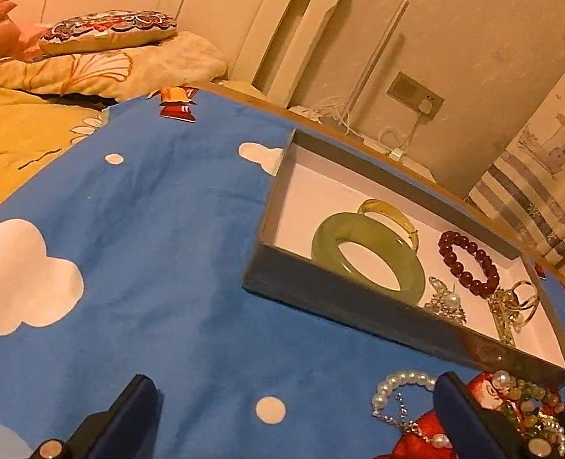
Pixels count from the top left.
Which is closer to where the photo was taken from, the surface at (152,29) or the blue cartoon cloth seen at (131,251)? The blue cartoon cloth seen at (131,251).
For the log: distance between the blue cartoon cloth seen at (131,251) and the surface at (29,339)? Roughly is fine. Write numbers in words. Three inches.
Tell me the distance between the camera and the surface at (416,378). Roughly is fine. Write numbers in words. Six inches.
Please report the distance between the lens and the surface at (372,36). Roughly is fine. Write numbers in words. Thirty-five inches.
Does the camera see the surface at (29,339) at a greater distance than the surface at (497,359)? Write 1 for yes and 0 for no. 0
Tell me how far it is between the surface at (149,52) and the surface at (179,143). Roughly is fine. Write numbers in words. Twenty-four inches.
